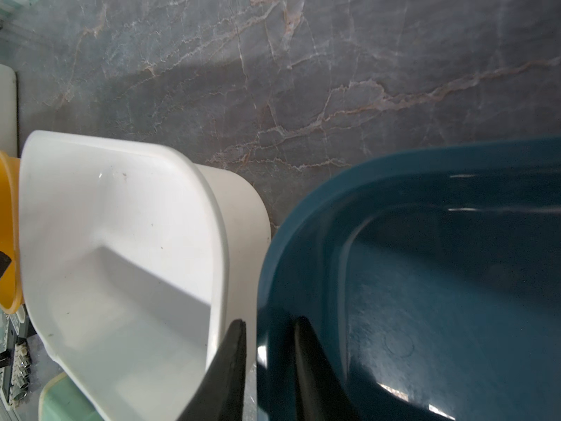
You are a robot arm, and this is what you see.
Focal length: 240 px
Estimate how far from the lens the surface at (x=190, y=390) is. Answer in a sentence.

It's 15.9 centimetres away.

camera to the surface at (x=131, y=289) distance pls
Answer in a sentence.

The depth is 23.5 centimetres.

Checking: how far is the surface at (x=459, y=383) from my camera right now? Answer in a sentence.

Its depth is about 11.2 centimetres.

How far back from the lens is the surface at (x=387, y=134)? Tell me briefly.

12.2 centimetres or so.

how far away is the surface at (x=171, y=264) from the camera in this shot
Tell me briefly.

Depth: 20.5 centimetres.

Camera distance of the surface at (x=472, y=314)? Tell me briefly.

Roughly 10.8 centimetres from the viewpoint.

